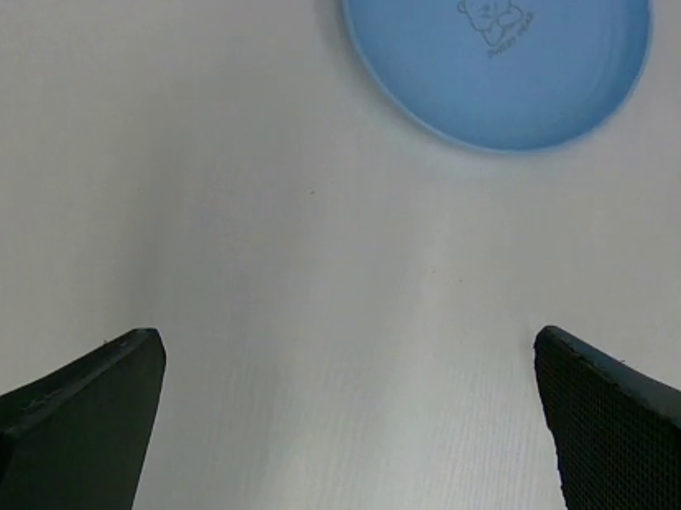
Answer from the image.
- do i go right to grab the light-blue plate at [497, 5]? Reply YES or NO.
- YES
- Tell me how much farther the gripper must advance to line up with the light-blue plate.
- The approach-axis offset between the TCP and the light-blue plate is 0.308 m.
